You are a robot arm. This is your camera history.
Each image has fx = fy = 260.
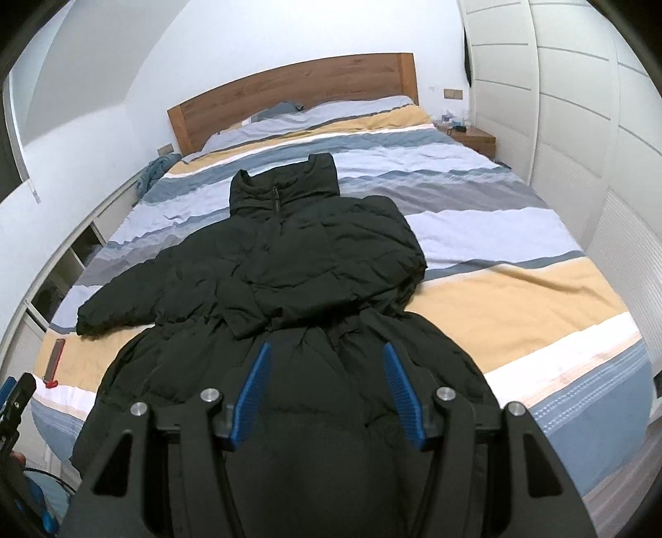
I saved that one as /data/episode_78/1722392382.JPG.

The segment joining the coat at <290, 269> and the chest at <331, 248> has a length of 63 mm.
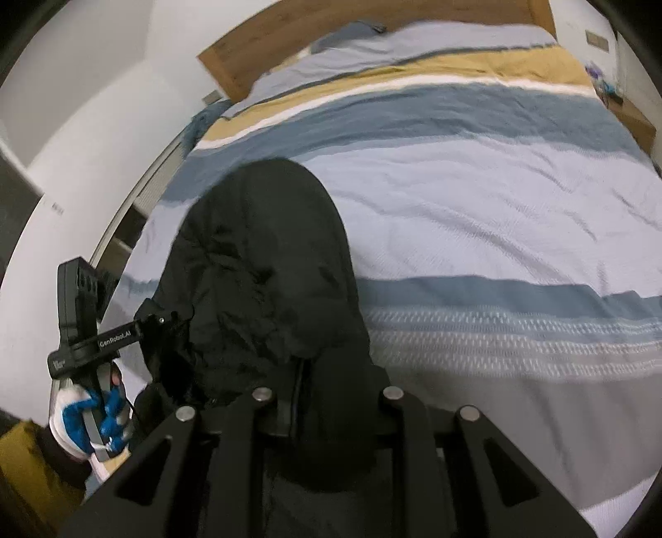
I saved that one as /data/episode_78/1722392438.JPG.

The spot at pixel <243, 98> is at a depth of 1215 mm.
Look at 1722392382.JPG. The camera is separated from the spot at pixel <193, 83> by 1261 mm.
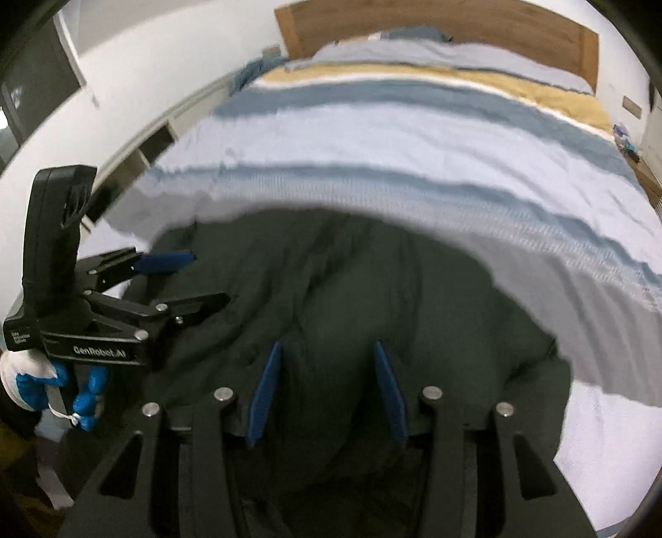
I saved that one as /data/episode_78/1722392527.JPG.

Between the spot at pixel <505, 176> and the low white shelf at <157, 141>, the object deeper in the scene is the low white shelf at <157, 141>.
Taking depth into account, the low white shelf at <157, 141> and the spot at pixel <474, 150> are 1762 mm apart.
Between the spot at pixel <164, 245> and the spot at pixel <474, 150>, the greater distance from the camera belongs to the spot at pixel <474, 150>.
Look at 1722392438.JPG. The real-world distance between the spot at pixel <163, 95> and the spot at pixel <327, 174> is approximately 1696 mm.
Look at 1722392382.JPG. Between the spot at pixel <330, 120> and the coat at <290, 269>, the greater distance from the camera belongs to the spot at pixel <330, 120>.
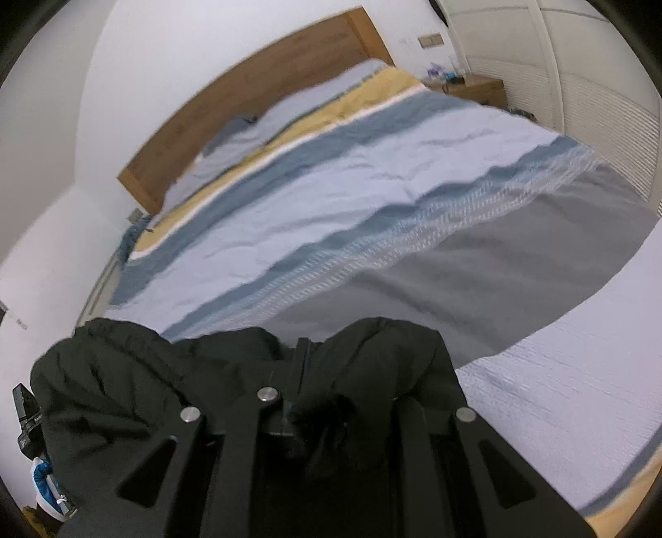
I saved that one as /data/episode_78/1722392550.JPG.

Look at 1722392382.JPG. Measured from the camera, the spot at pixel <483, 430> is 60 mm away.
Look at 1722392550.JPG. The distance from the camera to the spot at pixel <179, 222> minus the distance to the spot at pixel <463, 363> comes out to 839 mm.
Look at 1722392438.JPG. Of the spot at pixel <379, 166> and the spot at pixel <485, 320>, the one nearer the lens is the spot at pixel <485, 320>.
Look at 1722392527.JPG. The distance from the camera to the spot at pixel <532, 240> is 255 mm.
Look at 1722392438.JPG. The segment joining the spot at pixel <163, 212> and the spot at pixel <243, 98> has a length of 965 mm.
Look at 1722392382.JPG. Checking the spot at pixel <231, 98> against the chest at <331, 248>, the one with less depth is the chest at <331, 248>.
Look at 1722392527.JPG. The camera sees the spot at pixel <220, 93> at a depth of 1344 mm.
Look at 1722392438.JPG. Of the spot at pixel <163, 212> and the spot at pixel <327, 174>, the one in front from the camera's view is the spot at pixel <327, 174>.
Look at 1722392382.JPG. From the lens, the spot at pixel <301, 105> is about 1473 mm away.
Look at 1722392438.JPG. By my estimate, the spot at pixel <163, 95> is 1139 mm from the camera.
